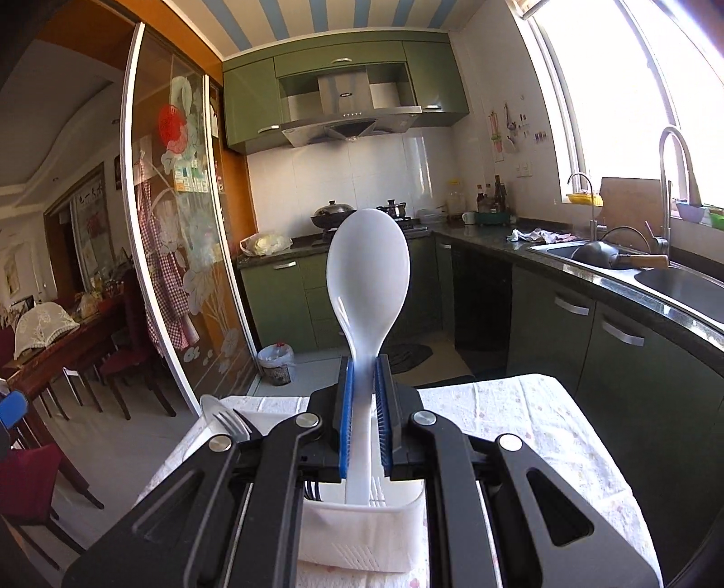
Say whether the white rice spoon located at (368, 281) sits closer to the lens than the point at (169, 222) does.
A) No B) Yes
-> B
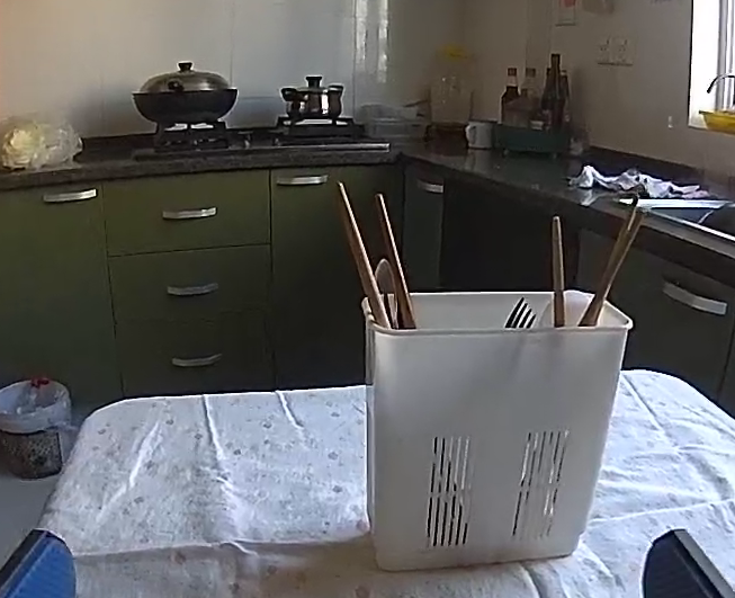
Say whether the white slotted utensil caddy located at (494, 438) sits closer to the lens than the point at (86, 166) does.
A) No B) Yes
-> B
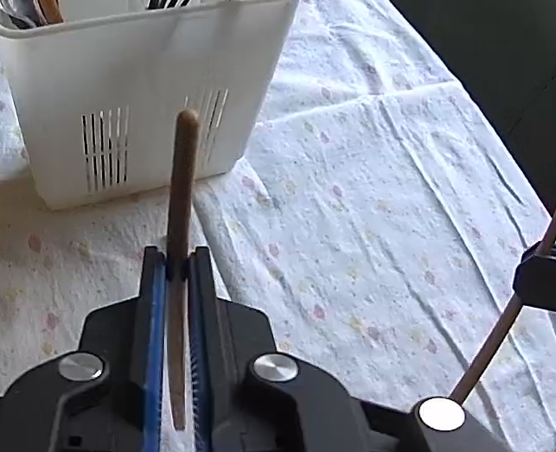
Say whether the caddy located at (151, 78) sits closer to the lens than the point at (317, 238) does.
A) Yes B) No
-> A
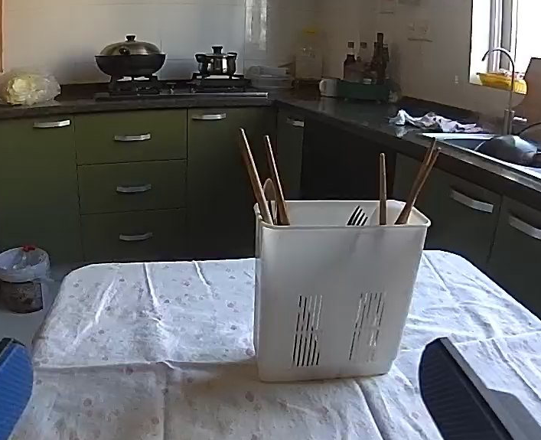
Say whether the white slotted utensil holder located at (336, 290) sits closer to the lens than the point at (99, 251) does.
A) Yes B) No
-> A
